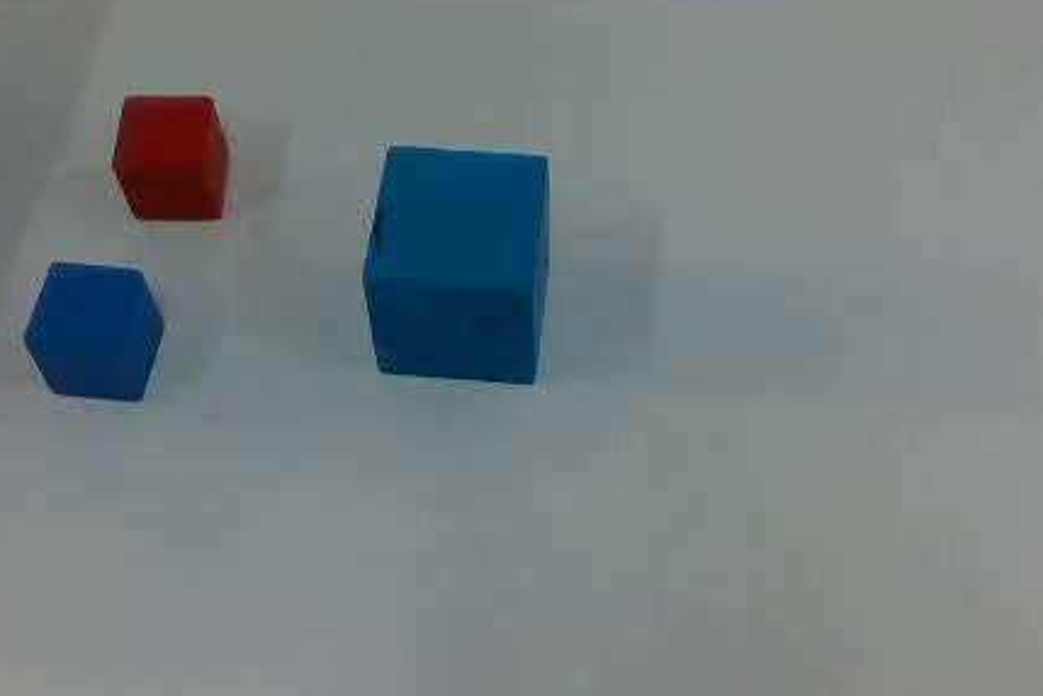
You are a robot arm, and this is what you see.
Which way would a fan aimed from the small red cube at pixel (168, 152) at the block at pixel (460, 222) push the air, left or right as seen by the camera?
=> Right
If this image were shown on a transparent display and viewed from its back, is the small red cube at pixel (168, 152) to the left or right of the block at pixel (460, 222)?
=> Right
